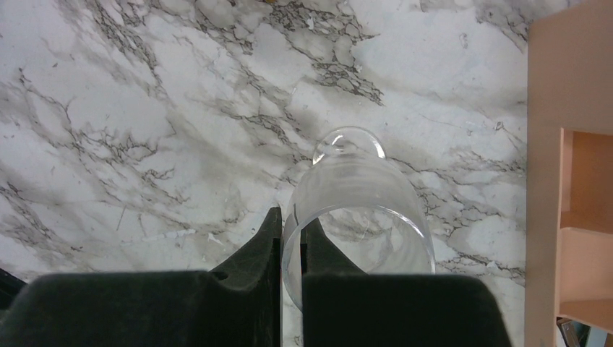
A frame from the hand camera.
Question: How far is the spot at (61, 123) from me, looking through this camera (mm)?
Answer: 304 mm

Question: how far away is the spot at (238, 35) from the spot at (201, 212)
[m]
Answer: 0.172 m

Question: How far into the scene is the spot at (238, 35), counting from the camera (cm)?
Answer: 27.1 cm

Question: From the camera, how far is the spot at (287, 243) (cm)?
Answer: 11.8 cm

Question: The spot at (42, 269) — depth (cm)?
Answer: 34.7 cm

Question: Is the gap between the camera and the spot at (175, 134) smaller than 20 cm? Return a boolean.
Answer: false

